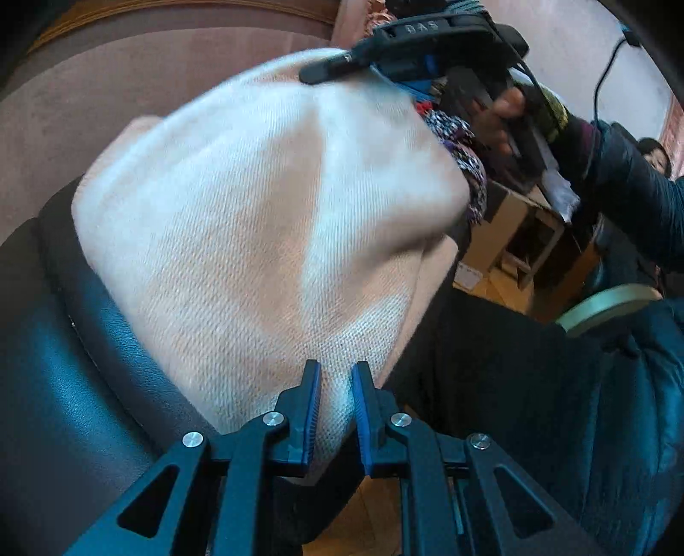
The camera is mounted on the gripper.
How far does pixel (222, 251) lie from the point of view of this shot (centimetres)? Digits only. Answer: 11.6
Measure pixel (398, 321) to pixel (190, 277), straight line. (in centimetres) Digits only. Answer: 11.0
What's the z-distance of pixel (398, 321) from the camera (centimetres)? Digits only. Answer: 14.0
